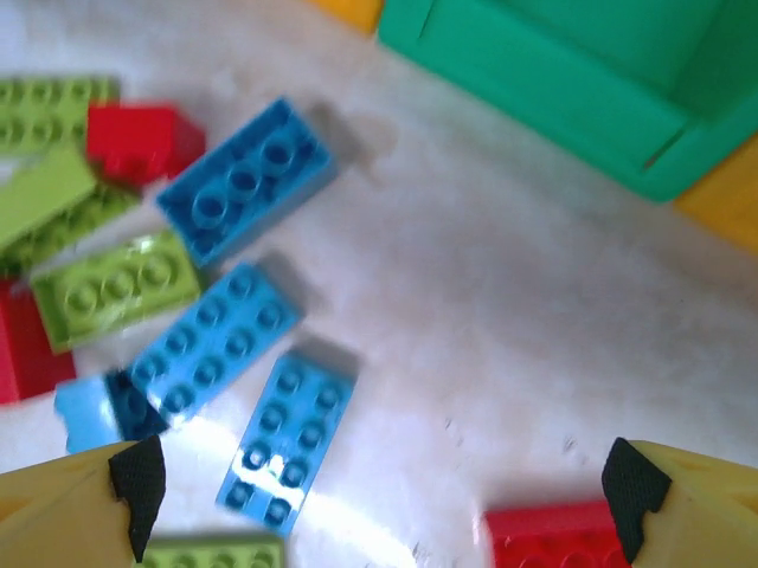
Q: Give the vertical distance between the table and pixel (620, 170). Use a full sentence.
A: Pixel (620, 170) is 3.2 centimeters above the table.
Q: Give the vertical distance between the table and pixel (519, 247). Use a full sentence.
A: Measured up from the table, pixel (519, 247) is at 0.0 centimeters.
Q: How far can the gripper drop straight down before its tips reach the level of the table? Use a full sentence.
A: The tool tip's height over the table is 10.2 centimeters.
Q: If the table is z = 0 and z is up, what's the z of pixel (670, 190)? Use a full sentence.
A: Relative to the table, the height of pixel (670, 190) is 3.5 centimeters.
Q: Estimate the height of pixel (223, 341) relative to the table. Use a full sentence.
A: Pixel (223, 341) is 2.3 centimeters above the table.
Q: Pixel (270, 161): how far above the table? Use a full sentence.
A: Relative to the table, the height of pixel (270, 161) is 2.0 centimeters.
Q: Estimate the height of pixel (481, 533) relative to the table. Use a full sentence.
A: Relative to the table, the height of pixel (481, 533) is 0.0 centimeters.
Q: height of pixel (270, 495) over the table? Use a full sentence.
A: Measured up from the table, pixel (270, 495) is at 1.9 centimeters.
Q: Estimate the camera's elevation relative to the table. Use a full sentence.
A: The camera is 19.5 centimeters above the table.
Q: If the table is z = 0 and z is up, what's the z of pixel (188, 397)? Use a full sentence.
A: Relative to the table, the height of pixel (188, 397) is 1.9 centimeters.
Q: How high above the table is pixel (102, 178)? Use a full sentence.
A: Measured up from the table, pixel (102, 178) is at 2.7 centimeters.
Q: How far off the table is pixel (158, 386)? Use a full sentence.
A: Measured up from the table, pixel (158, 386) is at 1.9 centimeters.
